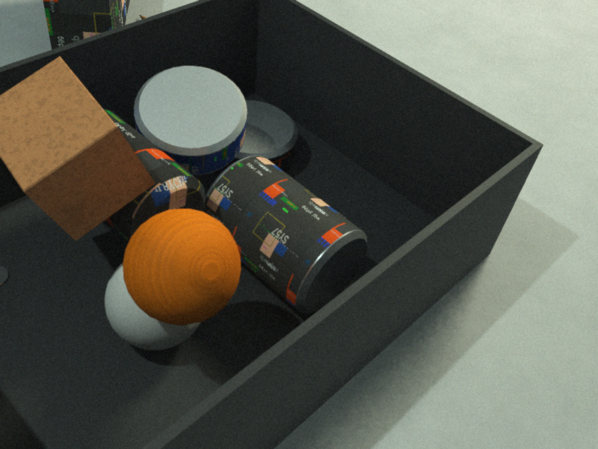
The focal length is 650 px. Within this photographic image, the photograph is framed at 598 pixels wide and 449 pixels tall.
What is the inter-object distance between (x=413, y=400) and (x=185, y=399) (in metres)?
0.15

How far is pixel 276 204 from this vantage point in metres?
0.46

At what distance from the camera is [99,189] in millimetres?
390

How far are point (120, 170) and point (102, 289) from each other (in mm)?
126

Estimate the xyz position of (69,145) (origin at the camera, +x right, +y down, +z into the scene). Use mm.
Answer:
(-127, -44, 361)

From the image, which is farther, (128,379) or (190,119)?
(190,119)

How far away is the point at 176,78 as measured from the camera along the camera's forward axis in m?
0.50

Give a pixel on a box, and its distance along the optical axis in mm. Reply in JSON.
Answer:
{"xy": [67, 150], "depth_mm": 359}

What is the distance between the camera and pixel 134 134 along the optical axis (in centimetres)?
46.1

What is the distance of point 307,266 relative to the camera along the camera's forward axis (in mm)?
436

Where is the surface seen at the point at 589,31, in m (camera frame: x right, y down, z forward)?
(0.388, -0.257, 0.866)

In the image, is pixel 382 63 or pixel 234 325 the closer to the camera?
pixel 234 325

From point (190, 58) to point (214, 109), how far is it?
0.379 feet

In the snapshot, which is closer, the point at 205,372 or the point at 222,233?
the point at 222,233

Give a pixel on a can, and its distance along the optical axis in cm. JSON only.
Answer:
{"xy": [193, 117], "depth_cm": 48.6}

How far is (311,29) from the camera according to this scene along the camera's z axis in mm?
574

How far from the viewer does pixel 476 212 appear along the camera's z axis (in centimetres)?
44.1

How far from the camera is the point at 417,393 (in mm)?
452

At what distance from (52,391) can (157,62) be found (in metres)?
0.28
